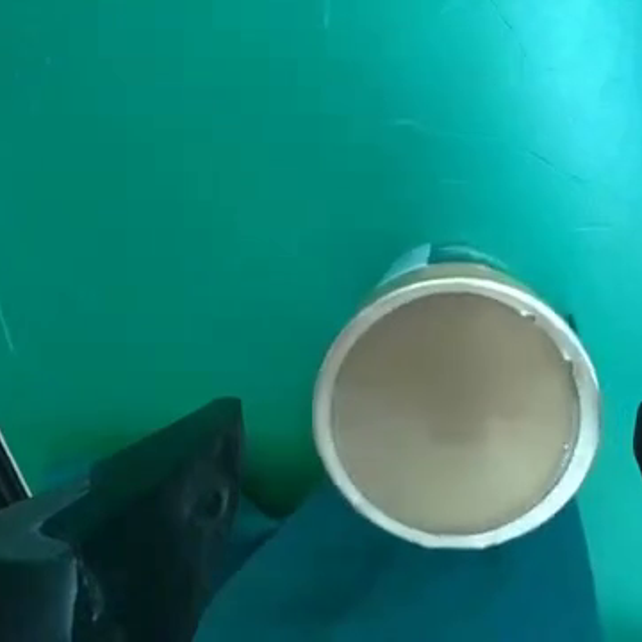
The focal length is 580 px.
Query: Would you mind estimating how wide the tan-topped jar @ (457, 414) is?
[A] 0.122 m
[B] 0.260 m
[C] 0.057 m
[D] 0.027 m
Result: [C]
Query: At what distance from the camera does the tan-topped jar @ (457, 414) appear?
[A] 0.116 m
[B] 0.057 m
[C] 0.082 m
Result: [A]
